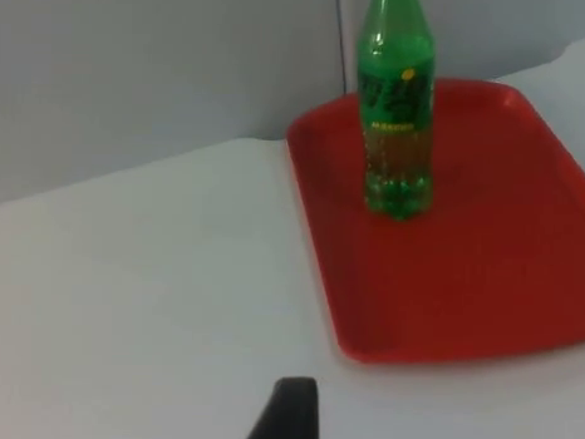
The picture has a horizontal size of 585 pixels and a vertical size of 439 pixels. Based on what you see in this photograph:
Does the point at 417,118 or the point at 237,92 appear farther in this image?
the point at 237,92

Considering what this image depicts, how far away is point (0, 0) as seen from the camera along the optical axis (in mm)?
665

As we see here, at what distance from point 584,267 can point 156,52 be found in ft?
1.417

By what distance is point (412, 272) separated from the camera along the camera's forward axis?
630mm

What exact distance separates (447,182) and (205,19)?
277mm

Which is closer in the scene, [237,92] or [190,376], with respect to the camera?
[190,376]

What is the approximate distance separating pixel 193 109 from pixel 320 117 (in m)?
0.131

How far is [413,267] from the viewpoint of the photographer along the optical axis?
0.635m

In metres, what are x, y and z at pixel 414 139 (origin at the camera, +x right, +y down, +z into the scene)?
(0.101, -0.066, 0.633)

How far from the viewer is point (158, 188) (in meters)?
0.767

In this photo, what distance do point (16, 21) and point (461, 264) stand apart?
1.423ft

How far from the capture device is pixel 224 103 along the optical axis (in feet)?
2.603

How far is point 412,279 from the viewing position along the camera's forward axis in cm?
62.5

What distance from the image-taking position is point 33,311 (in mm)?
648

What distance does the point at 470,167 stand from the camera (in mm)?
738

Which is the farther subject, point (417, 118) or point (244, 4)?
point (244, 4)

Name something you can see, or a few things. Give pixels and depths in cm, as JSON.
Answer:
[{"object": "tray", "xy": [514, 267], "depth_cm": 62.3}, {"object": "standing bottle", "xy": [398, 93], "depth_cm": 60.0}]

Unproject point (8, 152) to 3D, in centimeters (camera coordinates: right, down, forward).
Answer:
(-27.0, -6.4, 74.7)
